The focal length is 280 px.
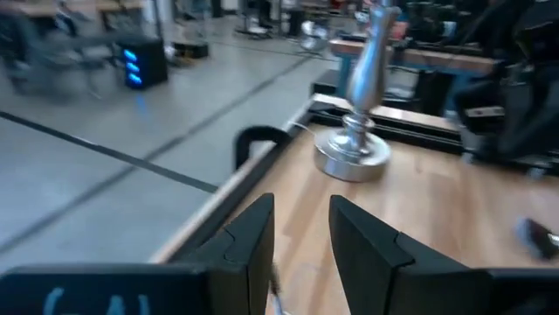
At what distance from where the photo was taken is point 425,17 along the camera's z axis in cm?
127.2

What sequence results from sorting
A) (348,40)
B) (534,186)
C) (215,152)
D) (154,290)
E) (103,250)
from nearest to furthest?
1. (154,290)
2. (534,186)
3. (103,250)
4. (348,40)
5. (215,152)

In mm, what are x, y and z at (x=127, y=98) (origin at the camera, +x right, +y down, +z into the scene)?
(-1622, -653, 2954)

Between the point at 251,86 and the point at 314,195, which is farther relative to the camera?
the point at 251,86

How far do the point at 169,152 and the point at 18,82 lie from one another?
2.151 m

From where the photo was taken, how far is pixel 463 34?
125.8cm

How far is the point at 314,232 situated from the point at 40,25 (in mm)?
3443

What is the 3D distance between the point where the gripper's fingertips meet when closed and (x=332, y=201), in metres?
0.013

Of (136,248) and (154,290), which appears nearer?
(154,290)

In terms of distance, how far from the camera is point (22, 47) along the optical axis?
8.692ft

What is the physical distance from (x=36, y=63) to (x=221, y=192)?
11.703 feet

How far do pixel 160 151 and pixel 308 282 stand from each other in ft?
6.676

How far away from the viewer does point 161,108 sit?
2781 mm

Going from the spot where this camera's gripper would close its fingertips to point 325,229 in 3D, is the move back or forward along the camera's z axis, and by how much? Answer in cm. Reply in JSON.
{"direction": "forward", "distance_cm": 25.3}

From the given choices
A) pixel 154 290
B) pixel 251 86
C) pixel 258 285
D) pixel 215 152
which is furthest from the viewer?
pixel 251 86

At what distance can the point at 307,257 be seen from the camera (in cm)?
32.4

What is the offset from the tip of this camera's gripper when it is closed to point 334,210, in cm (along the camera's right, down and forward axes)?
(0.8, -0.2, -1.0)

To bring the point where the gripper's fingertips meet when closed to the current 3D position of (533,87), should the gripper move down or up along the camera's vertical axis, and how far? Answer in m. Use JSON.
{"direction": "up", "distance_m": 0.084}

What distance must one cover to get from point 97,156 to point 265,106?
5.152 ft

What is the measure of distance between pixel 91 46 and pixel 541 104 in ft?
12.055

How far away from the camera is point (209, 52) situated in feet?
15.606

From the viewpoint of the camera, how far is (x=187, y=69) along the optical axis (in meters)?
3.920

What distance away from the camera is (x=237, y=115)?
2701 mm

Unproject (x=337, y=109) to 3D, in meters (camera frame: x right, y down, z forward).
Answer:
(0.129, -0.117, 0.651)

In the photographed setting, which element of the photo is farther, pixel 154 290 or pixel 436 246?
pixel 436 246

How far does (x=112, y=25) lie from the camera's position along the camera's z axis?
123.70 inches

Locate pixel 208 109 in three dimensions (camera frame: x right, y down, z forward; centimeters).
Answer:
(-72.2, -50.1, 279.4)
